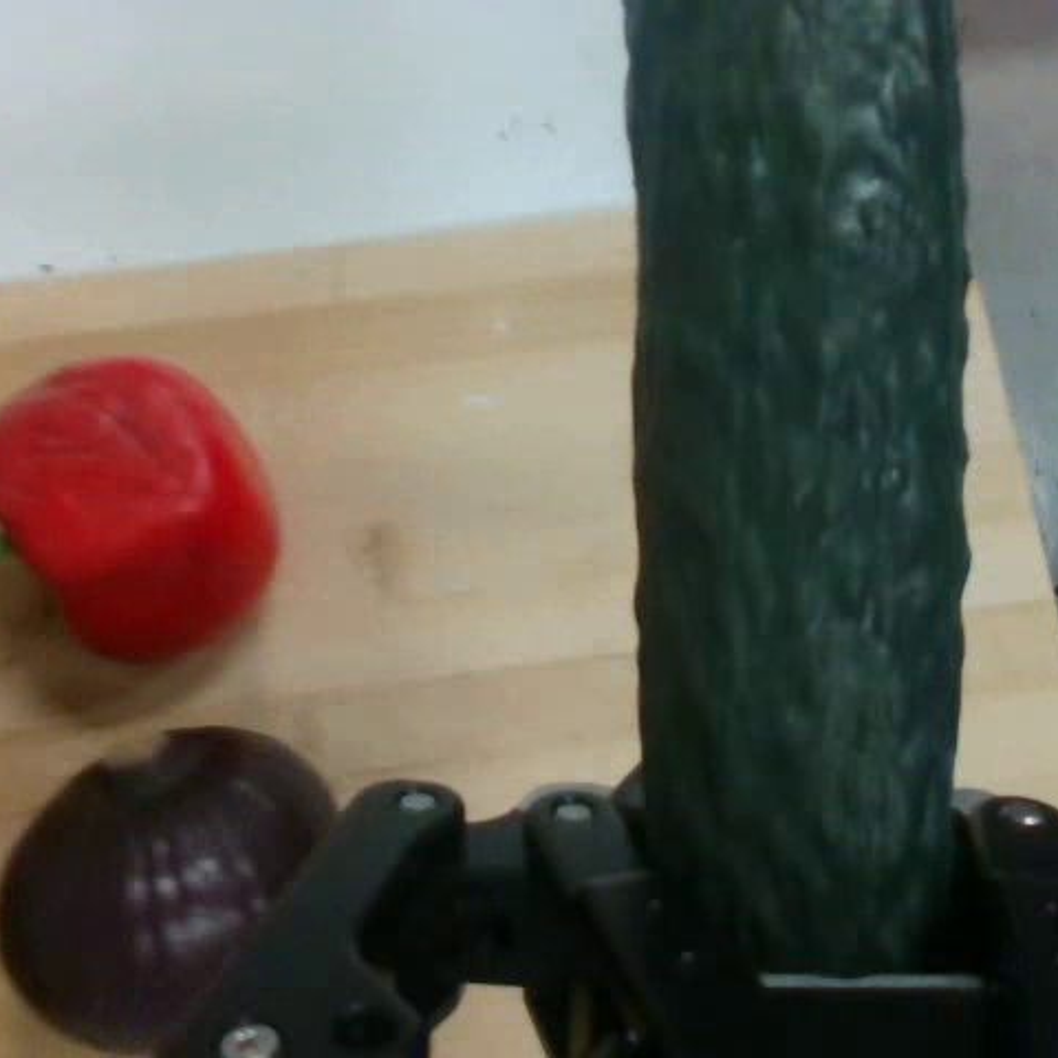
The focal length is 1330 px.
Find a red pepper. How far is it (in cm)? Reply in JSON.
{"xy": [131, 508], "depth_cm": 32.9}
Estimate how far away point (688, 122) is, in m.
0.120
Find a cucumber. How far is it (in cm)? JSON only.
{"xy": [794, 486], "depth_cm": 11.8}
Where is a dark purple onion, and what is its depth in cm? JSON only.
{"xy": [164, 884], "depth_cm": 29.6}
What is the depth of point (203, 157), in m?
0.425
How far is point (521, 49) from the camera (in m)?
0.435
